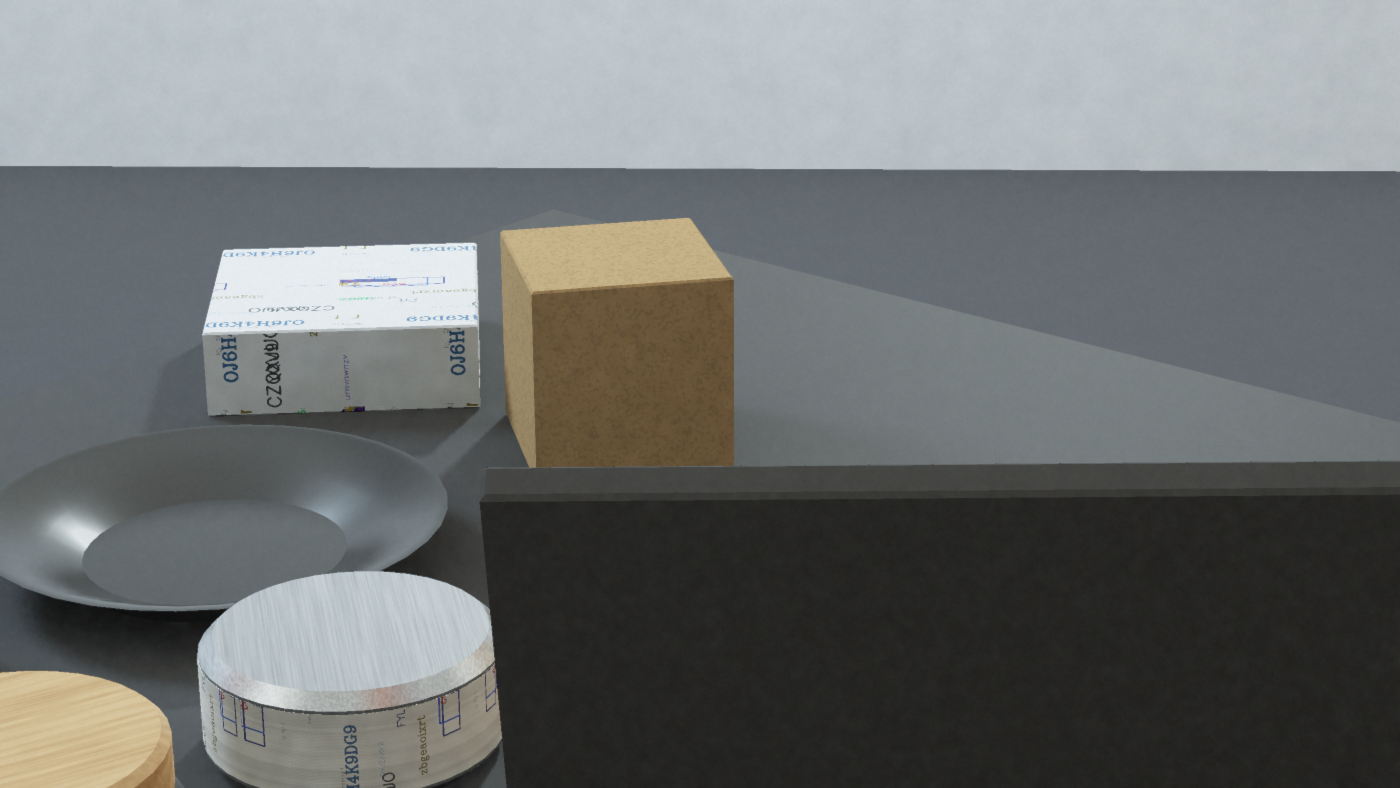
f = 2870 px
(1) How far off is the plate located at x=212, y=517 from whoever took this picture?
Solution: 95.1 cm
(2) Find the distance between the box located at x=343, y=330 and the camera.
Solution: 104.0 cm
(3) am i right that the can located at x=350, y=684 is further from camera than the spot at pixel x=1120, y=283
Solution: No
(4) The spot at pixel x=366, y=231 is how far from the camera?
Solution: 400.3 cm
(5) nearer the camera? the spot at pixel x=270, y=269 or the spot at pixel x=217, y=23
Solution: The spot at pixel x=270, y=269
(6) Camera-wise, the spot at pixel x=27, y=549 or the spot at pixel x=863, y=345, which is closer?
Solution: The spot at pixel x=27, y=549
